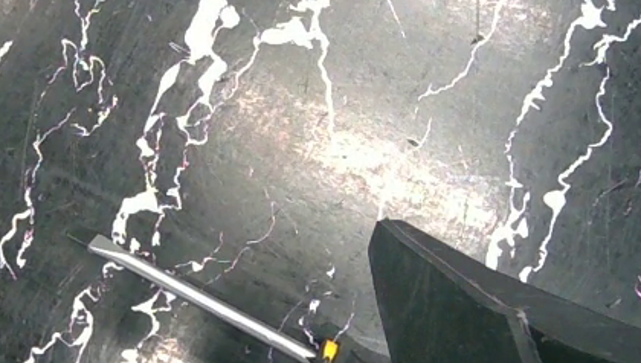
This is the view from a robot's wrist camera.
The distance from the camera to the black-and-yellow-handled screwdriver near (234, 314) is 0.232 m.
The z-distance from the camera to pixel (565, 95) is 0.258 m.
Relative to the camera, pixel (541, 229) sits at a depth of 0.253 m.
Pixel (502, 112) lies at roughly 0.255 m from the camera.
